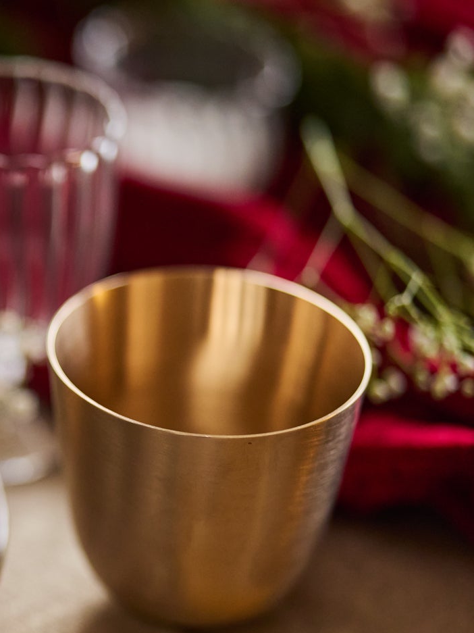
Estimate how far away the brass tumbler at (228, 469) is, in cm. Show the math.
Edge pixels: (207, 267), (207, 626)
Actual span: about 10.4 cm
Span in pixels = 626 - 267 = 359 px
Focal length: about 3160 px
Depth = focal length * actual span / span in pixels = 3160 * 10.4 / 359 = 91.5 cm
